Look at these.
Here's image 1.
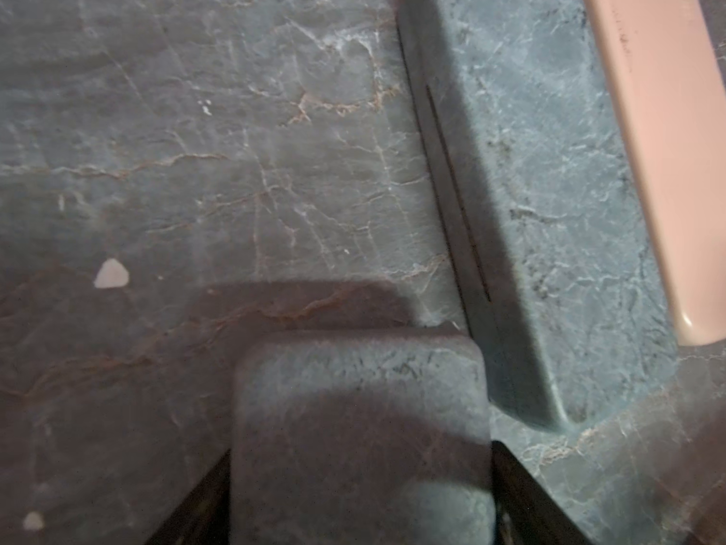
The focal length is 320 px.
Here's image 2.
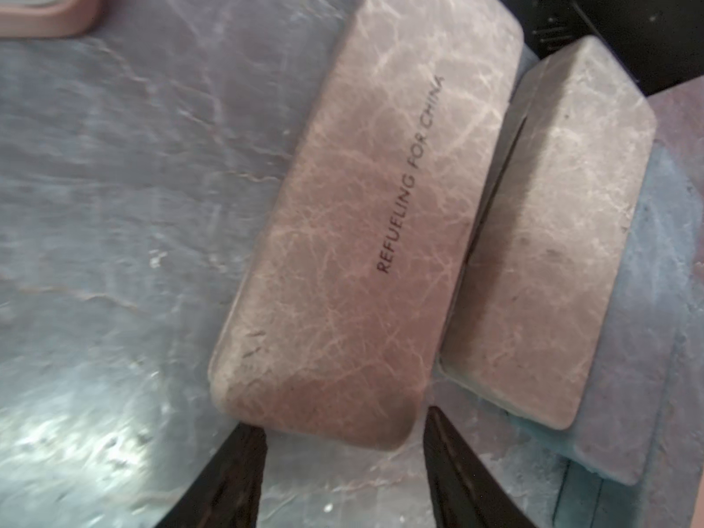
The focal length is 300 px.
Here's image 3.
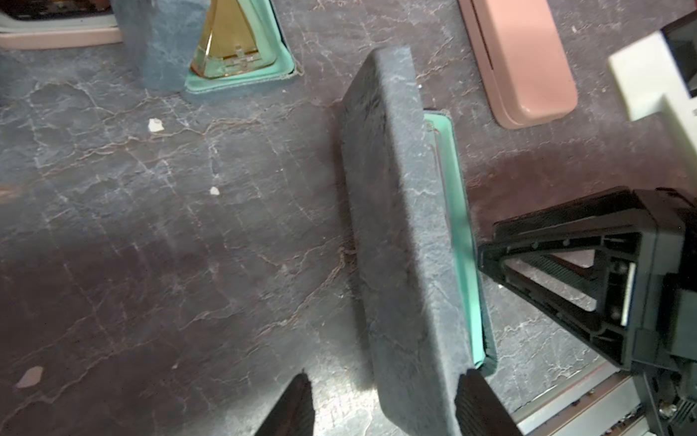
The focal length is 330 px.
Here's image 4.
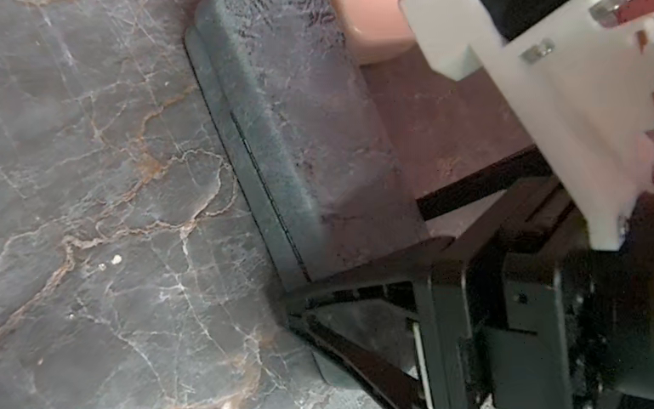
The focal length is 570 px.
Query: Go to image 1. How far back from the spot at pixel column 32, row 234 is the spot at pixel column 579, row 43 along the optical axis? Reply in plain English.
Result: The spot at pixel column 579, row 43 sits deeper in the scene than the spot at pixel column 32, row 234, by 1.0in.
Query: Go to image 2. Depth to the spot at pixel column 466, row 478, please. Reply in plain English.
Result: The spot at pixel column 466, row 478 has a depth from the camera of 2.8in.
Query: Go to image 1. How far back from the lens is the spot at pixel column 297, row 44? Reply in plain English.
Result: The distance between the camera and the spot at pixel column 297, row 44 comes out to 4.9in.
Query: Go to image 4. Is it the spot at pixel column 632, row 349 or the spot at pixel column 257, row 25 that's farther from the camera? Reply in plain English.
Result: Of the two, the spot at pixel column 632, row 349 and the spot at pixel column 257, row 25, the farther is the spot at pixel column 257, row 25.
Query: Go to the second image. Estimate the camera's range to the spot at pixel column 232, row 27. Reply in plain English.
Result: Measured from the camera, the spot at pixel column 232, row 27 is 4.2in away.
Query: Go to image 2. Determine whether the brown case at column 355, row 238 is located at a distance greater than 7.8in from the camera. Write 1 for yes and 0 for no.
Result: 0
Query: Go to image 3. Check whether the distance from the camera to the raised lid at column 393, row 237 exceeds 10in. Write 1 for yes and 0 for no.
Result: 0
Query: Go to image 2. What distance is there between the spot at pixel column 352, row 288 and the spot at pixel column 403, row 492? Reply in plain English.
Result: From the spot at pixel column 352, row 288 to the spot at pixel column 403, row 492 it is 4.1in.
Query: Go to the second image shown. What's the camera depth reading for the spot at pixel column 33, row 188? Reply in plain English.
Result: The image puts the spot at pixel column 33, row 188 at a depth of 3.3in.
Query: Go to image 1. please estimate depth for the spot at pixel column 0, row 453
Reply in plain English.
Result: The depth of the spot at pixel column 0, row 453 is 3.4in.
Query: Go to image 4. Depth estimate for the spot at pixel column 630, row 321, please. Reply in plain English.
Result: From where the picture was taken, the spot at pixel column 630, row 321 is about 7.2in away.
